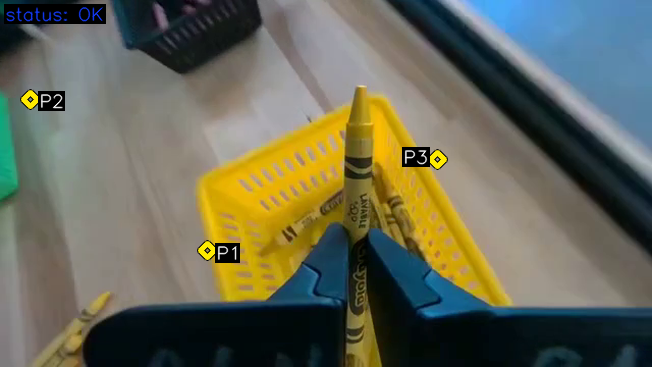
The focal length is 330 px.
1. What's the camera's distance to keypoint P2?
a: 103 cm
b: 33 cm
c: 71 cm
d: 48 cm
b
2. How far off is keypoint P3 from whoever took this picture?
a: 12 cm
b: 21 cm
b
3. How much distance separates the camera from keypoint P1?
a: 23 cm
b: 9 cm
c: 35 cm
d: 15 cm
a
